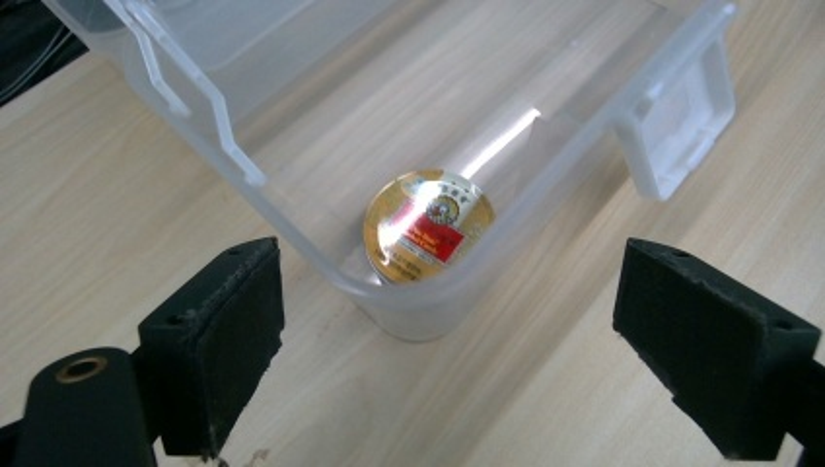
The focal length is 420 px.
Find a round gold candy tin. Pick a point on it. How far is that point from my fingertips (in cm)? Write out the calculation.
Where the fingertips would meet: at (448, 261), depth ≈ 11.4 cm
Round gold candy tin: at (430, 216), depth ≈ 22.4 cm
Forward = object depth - fingertip depth = 22.4 - 11.4 = 11.0 cm
Right of the fingertips ≈ 0.0 cm
Down from the fingertips ≈ -1.6 cm
Distance = √(forward² + right² + down²) = √(11.0² + 0.0² + (-1.6)²) = 11.1 cm
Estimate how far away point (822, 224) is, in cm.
23.2
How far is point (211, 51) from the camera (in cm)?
32.7
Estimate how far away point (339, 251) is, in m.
0.248
